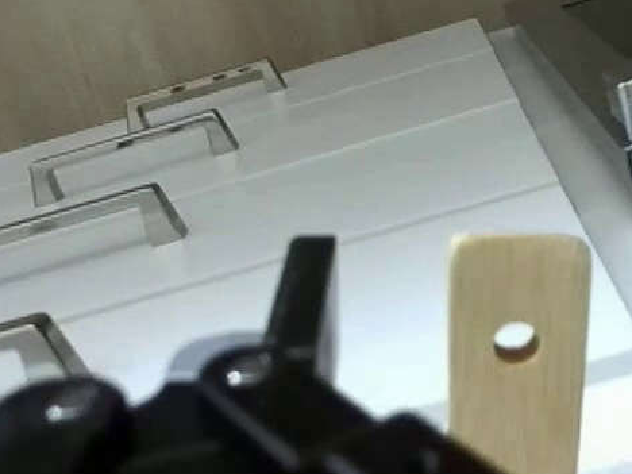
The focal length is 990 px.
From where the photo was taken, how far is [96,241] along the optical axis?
55.8 cm

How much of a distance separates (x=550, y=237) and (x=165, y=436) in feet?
0.26

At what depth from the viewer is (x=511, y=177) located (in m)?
0.45

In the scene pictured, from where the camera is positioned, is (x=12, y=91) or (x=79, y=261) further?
(x=12, y=91)

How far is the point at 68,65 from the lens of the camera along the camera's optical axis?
1167 mm

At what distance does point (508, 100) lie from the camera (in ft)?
1.95

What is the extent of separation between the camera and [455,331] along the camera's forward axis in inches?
6.91

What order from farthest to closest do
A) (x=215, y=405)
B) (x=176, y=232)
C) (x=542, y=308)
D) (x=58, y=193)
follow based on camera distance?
(x=58, y=193) → (x=176, y=232) → (x=542, y=308) → (x=215, y=405)

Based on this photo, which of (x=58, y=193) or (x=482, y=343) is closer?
(x=482, y=343)

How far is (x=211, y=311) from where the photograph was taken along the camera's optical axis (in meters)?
0.41

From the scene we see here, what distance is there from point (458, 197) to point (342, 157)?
0.503ft

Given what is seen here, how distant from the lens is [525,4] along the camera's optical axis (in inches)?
34.89

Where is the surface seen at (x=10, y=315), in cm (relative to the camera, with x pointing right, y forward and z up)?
(-14.5, 49.7, -3.6)

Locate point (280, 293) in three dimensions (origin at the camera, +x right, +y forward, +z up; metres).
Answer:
(-0.005, 0.137, -0.008)

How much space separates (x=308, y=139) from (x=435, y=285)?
1.033 feet

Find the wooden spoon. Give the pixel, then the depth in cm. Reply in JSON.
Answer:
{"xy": [520, 308], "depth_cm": 17.2}

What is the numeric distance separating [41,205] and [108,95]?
1.562ft

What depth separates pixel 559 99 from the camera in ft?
1.94
